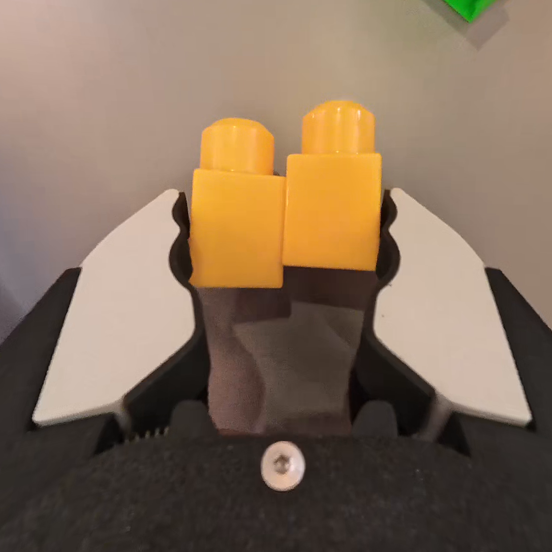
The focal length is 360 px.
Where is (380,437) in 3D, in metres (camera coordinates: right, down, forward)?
(0.016, 0.024, 0.060)

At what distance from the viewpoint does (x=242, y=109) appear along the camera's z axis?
15.2cm

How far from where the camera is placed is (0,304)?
17.3 centimetres

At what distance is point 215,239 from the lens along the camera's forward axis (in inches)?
4.50

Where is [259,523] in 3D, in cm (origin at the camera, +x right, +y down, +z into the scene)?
(-0.2, 2.9, 5.0)

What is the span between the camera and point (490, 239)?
0.462ft

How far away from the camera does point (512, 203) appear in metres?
0.138

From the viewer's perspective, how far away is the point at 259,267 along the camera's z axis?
0.116 meters

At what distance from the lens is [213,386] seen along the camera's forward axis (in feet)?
0.528

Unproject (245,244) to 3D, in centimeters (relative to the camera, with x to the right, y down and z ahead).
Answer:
(-0.9, -1.2, 11.4)

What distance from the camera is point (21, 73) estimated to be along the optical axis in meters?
0.167

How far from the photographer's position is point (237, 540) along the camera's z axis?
49 millimetres
